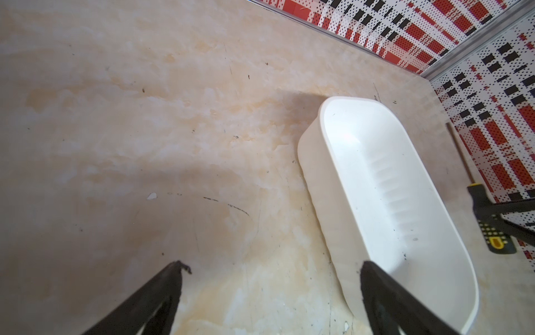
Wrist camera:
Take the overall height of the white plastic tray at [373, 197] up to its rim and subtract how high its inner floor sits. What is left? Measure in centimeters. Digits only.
6
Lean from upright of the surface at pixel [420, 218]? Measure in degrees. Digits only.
9
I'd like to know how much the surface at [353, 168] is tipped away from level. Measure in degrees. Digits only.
1
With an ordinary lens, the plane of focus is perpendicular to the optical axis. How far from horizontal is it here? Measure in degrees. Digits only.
35
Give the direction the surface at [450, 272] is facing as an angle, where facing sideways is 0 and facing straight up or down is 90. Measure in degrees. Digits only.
11
